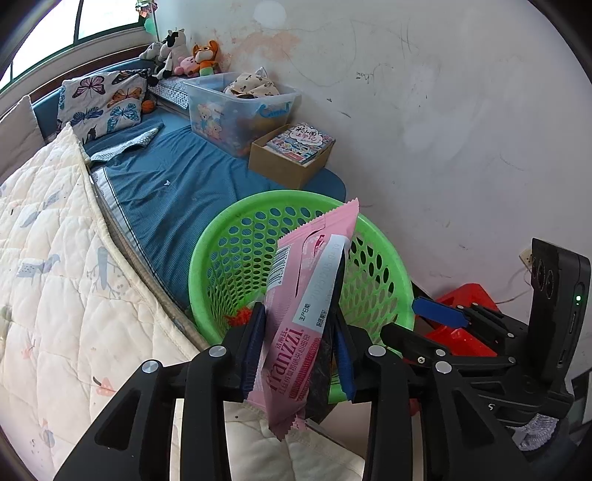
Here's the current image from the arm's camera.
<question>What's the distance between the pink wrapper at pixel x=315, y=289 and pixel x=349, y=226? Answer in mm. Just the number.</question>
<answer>35</answer>
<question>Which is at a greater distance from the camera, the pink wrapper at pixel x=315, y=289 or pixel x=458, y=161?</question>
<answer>pixel x=458, y=161</answer>
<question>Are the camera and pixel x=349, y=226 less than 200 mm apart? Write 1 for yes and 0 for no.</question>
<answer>1</answer>
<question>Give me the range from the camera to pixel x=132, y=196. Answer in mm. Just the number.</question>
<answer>579</answer>
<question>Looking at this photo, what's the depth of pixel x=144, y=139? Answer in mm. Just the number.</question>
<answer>735</answer>
